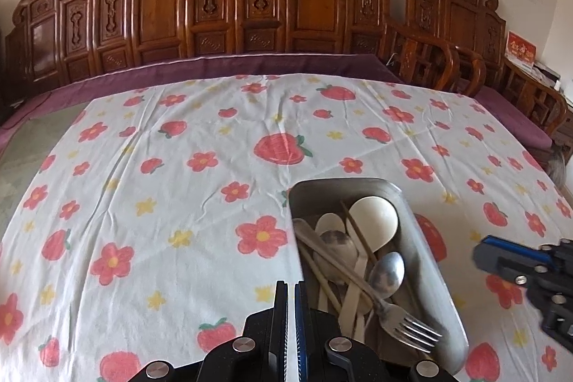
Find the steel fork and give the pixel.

(410, 325)

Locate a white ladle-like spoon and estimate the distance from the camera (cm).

(376, 218), 28.7 cm

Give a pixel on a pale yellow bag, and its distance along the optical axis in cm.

can't see any pale yellow bag

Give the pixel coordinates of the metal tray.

(437, 275)

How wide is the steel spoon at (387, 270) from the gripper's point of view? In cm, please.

3.6 cm

